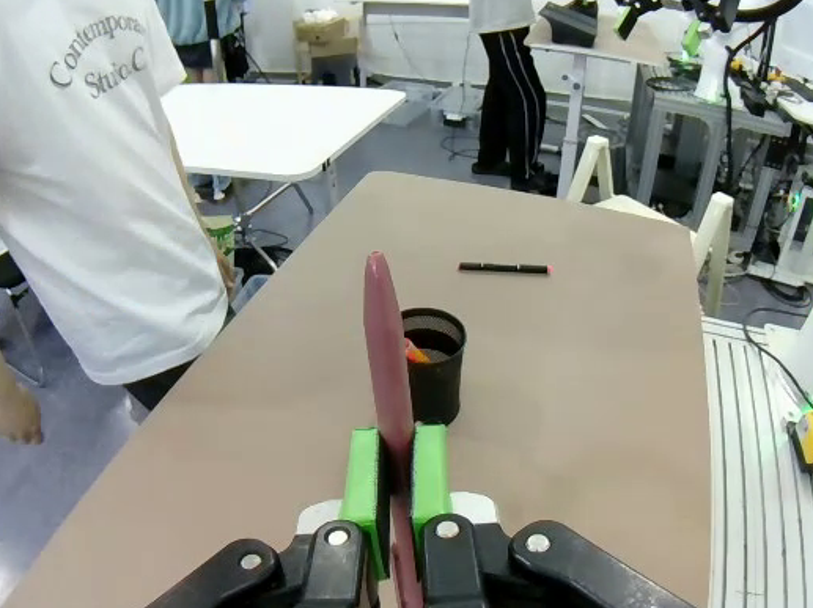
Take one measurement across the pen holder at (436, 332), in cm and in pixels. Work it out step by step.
True size ≈ 11.7 cm
Edge pixels: (432, 310), (444, 423)
Size in the image = √((444 - 432)² + (423 - 310)²) = 114 px
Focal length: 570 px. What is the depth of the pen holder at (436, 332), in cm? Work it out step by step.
Depth = focal length × true size / size in the image = 570 × 11.7 / 114 = 58.5 cm
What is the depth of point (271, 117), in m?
1.36
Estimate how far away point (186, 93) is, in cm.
160.5
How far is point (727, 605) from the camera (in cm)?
52.1
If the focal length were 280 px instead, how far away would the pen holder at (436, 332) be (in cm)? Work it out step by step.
Depth = focal length × true size / size in the image = 280 × 11.7 / 114 = 28.7 cm
